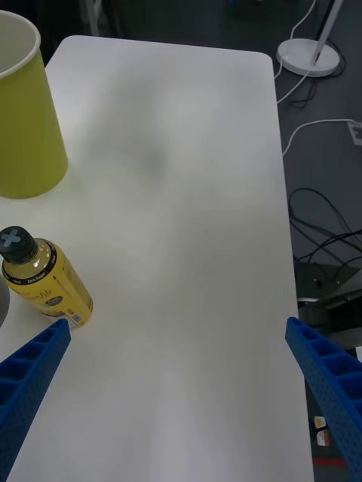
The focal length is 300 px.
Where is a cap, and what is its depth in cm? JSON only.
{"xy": [14, 245], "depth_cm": 26.4}
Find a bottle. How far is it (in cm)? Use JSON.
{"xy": [44, 275], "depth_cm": 29.5}
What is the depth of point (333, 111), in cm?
205.9
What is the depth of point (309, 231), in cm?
152.0
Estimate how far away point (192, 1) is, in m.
2.799
